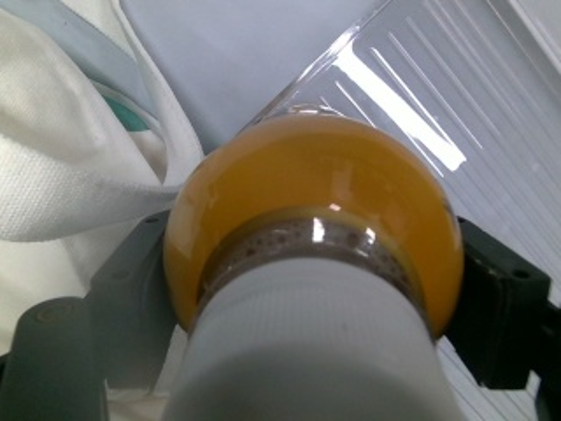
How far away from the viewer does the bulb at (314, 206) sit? About 7.2 centimeters
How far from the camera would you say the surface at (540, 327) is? About 7.6 centimeters
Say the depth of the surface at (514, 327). About 7.6 centimeters
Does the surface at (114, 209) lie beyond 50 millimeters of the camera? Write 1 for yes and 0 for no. 1
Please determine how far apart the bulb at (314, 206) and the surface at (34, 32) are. About 13.1 centimeters
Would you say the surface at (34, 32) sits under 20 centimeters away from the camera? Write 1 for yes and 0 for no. 1
